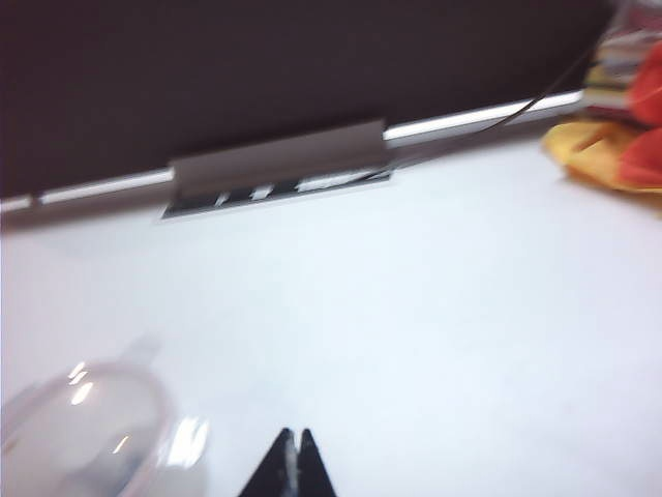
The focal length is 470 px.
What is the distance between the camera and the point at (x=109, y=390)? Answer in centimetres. Roughly 47.4cm.
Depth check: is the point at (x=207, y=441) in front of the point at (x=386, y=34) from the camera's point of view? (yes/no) Yes.
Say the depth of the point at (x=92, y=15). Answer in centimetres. Roughly 66.6cm.
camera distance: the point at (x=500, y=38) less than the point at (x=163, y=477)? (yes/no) No.
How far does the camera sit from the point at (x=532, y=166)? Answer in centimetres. Roughly 63.1cm.
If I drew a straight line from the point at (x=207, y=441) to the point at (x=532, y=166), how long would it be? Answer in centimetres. Roughly 51.5cm.
